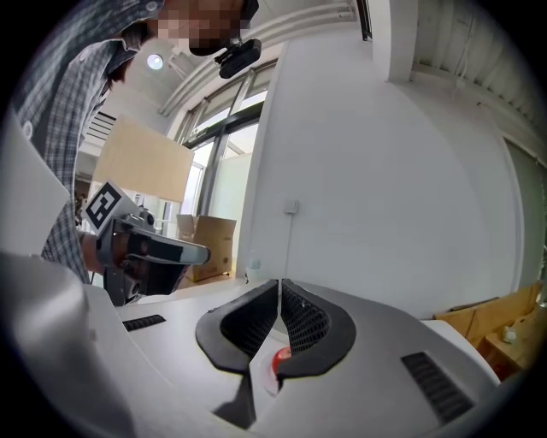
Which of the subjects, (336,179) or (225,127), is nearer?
(336,179)

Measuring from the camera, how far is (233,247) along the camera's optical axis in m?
1.100

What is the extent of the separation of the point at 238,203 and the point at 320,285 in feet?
3.863

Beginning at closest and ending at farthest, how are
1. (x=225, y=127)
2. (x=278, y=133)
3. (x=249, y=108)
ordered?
1. (x=278, y=133)
2. (x=249, y=108)
3. (x=225, y=127)

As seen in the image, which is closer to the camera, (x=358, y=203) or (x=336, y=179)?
(x=358, y=203)

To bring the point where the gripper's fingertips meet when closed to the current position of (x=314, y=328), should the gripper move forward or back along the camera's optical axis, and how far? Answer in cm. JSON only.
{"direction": "back", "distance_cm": 4.4}

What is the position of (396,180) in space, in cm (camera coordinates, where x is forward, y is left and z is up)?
(54.6, -64.6, 19.7)

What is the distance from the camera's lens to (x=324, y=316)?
5.9 cm

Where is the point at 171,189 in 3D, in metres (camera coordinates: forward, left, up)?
(1.189, 1.201, 0.309)

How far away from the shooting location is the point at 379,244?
556 millimetres

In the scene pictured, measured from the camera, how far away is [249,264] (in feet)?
2.122

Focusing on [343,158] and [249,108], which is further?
[249,108]

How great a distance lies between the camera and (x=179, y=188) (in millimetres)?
1283

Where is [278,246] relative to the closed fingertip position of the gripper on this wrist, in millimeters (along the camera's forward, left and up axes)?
(692, -7, -135)

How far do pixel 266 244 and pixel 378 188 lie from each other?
0.748 m

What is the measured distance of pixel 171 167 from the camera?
1152 mm

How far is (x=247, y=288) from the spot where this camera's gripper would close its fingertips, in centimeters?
61.7

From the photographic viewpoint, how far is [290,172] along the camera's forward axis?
2.733 feet

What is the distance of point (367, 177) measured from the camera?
62.0cm

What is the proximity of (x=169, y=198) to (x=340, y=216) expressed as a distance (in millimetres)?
1652

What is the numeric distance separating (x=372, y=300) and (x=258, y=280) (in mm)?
620

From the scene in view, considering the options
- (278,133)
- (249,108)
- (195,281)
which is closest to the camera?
(195,281)

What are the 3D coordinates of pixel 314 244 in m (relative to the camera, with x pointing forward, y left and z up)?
(0.707, -0.203, -0.155)

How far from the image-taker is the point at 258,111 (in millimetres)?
1404

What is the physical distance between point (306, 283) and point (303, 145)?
0.885m

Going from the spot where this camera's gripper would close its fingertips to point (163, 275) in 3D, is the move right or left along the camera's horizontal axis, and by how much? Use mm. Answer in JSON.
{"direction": "left", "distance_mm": 149}

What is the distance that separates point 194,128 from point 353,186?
3808 millimetres
